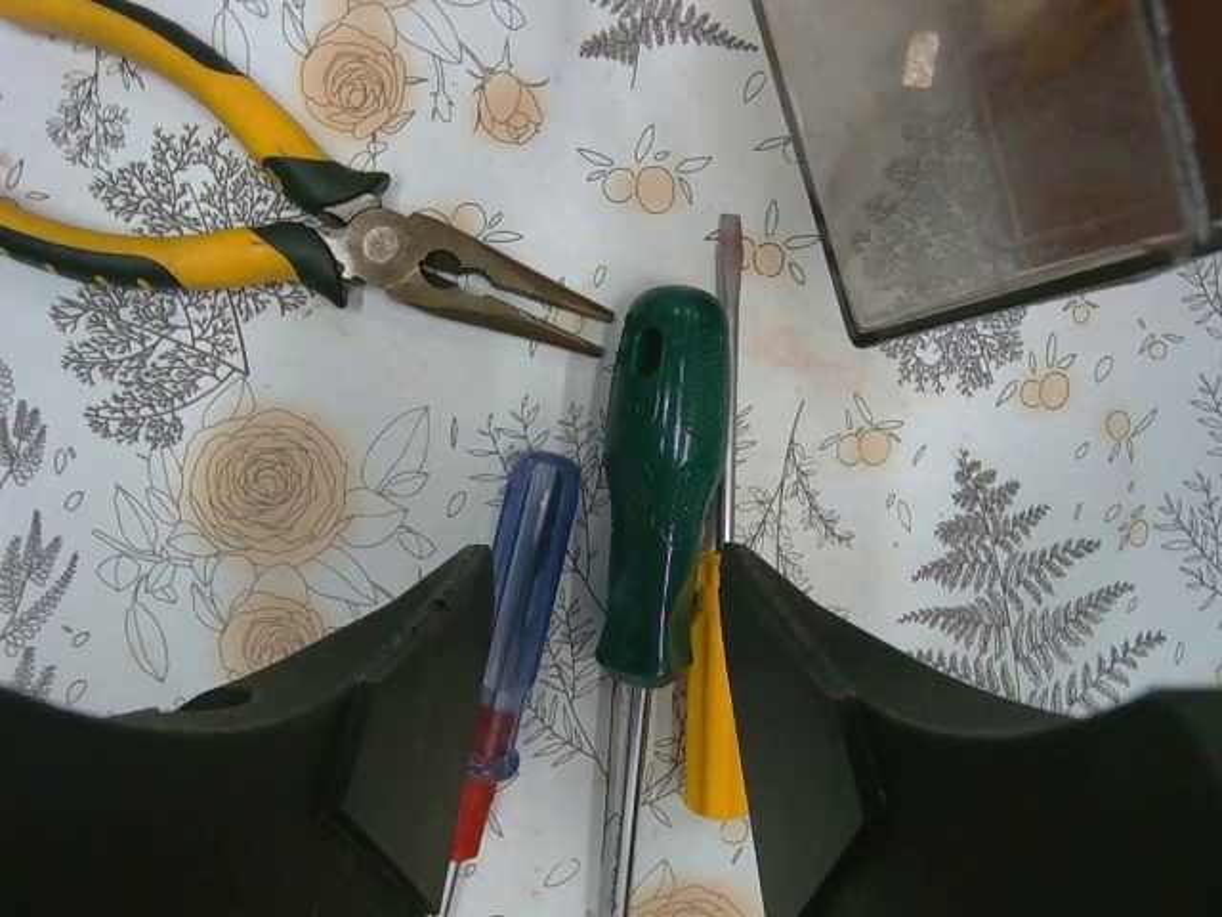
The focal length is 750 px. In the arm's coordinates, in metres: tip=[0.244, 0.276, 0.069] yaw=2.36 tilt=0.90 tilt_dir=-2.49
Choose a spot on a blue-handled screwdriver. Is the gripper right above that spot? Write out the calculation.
Blue-handled screwdriver: at (545, 482)
Going straight down, the gripper lands at: (574, 540)
Error right in the picture ≈ -0.009 m
Error up in the picture ≈ 0.016 m
Picture right, in the arm's axes = (cos(yaw), sin(yaw)) = (cos(2.36), sin(2.36)) = (-0.710, 0.704)
Picture up, in the arm's axes = (-sin(yaw), cos(yaw)) = (-0.704, -0.710)
Move = error right × picture right + error up × picture up = -0.009 × (-0.710, 0.704) + 0.016 × (-0.704, -0.710) = (-0.005, -0.018) m
Target = tip + move = (0.244, 0.276) + (-0.005, -0.018) = (0.239, 0.258) m
Length of the move = √((-0.005)² + (-0.018)²) = 0.019 m
Lined up (within 0.02 m)? 0.019 < 0.02, so yes
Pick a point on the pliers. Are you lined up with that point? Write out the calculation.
Pliers: at (413, 256)
Going straight down, the gripper lands at: (574, 540)
Error right in the picture ≈ -0.042 m
Error up in the picture ≈ 0.071 m
Picture right, in the arm's axes = (cos(yaw), sin(yaw)) = (cos(2.36), sin(2.36)) = (-0.710, 0.704)
Picture up, in the arm's axes = (-sin(yaw), cos(yaw)) = (-0.704, -0.710)
Move = error right × picture right + error up × picture up = -0.042 × (-0.710, 0.704) + 0.071 × (-0.704, -0.710) = (-0.020, -0.080) m
Target = tip + move = (0.244, 0.276) + (-0.020, -0.080) = (0.224, 0.196) m
Length of the move = √((-0.020)² + (-0.080)²) = 0.082 m
Lined up (within 0.02 m)? 0.082 ≥ 0.02, so no
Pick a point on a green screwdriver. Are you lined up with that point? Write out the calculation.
Green screwdriver: at (669, 411)
Going straight down, the gripper lands at: (574, 540)
Error right in the picture ≈ 0.019 m
Error up in the picture ≈ 0.033 m
Picture right, in the arm's axes = (cos(yaw), sin(yaw)) = (cos(2.36), sin(2.36)) = (-0.710, 0.704)
Picture up, in the arm's axes = (-sin(yaw), cos(yaw)) = (-0.704, -0.710)
Move = error right × picture right + error up × picture up = 0.019 × (-0.710, 0.704) + 0.033 × (-0.704, -0.710) = (-0.037, -0.010) m
Target = tip + move = (0.244, 0.276) + (-0.037, -0.010) = (0.207, 0.266) m
Length of the move = √((-0.037)² + (-0.010)²) = 0.038 m
Lined up (within 0.02 m)? 0.038 ≥ 0.02, so no
